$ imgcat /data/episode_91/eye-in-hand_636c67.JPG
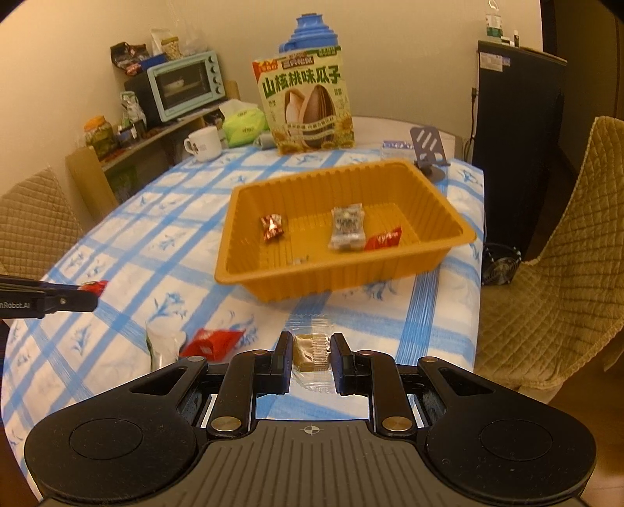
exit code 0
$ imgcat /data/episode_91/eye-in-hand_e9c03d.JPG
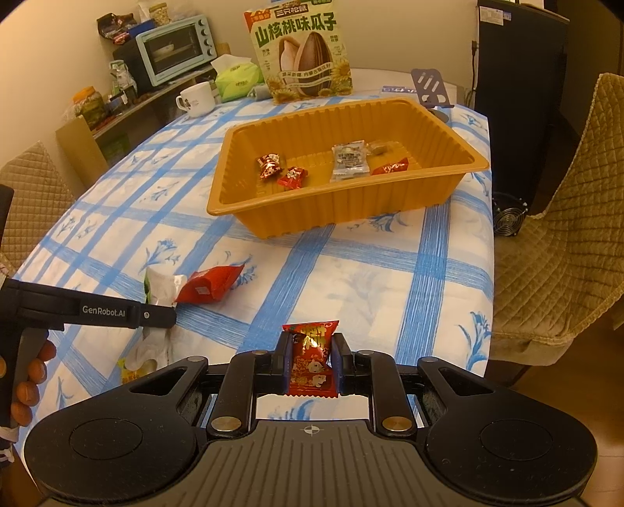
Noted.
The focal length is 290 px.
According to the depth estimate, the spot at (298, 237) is 0.303 metres from the camera.
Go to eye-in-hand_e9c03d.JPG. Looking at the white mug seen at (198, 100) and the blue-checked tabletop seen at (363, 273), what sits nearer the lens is the blue-checked tabletop.
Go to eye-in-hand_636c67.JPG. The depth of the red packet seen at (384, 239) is 0.338 metres.
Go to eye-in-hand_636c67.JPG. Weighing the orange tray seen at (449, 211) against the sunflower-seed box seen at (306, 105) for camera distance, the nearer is the orange tray.
